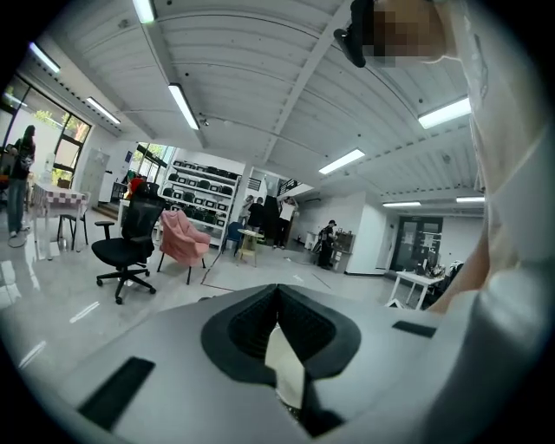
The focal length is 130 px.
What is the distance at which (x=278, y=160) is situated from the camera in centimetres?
370.2

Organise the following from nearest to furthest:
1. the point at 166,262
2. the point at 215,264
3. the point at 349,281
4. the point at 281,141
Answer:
the point at 166,262, the point at 215,264, the point at 281,141, the point at 349,281

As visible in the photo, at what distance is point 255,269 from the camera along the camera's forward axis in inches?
106.08

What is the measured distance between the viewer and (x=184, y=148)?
3236 millimetres

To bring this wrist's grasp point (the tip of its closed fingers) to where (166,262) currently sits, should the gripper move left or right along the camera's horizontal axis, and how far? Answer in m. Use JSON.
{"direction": "left", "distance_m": 1.833}

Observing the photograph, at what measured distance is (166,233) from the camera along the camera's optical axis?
4.590ft

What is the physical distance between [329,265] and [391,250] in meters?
2.973

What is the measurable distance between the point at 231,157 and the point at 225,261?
9.810 ft

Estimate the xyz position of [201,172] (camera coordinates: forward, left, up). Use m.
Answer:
(3.120, 2.018, 1.329)

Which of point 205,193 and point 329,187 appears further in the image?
point 329,187

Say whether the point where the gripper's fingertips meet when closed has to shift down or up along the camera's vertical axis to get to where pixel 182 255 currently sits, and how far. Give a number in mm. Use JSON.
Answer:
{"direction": "down", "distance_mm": 389}

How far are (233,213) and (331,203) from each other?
380.0 centimetres

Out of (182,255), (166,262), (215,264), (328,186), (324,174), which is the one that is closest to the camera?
(182,255)

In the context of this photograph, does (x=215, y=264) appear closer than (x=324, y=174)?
Yes

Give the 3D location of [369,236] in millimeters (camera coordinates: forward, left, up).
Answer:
(3961, -3198, -509)

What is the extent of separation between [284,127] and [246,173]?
1.896 metres

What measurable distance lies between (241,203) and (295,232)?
3.777 m

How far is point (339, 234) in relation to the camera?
438.9cm

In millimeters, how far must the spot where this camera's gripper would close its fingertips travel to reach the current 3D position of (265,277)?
2562

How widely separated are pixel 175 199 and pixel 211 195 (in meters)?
0.971

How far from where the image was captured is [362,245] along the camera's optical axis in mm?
3892

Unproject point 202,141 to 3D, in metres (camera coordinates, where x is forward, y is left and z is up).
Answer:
(3.081, 2.101, 2.259)

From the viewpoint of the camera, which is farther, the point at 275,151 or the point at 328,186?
the point at 328,186

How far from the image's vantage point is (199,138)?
9.328 ft

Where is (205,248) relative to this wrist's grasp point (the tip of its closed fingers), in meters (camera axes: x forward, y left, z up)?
(1.717, 1.097, -0.355)

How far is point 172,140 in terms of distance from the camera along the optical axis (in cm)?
305.3

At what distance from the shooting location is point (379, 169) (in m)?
2.553
